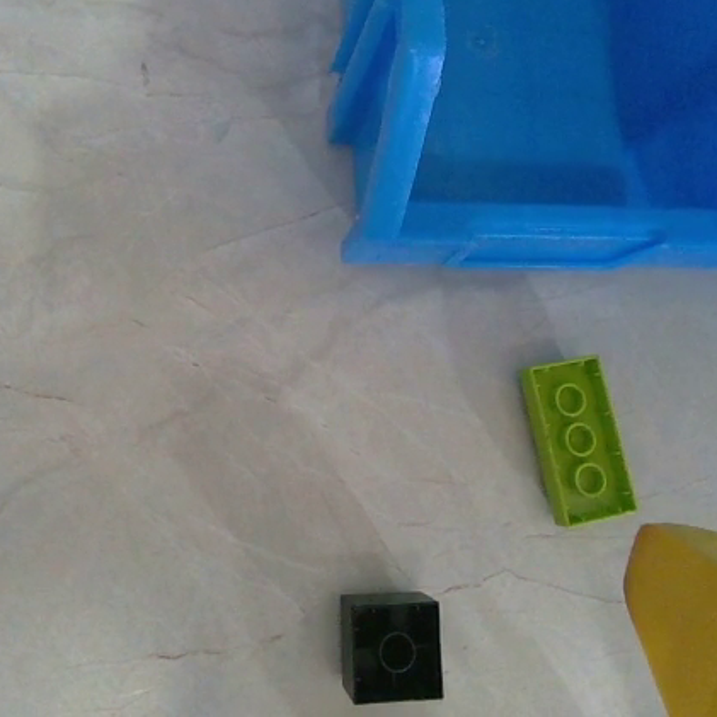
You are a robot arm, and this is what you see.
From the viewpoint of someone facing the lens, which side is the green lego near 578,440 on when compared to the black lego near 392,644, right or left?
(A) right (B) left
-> (B) left
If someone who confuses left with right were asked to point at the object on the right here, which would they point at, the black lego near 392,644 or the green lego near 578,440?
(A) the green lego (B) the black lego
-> (B) the black lego
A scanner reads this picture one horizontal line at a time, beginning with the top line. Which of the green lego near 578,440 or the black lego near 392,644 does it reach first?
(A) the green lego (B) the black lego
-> (A) the green lego
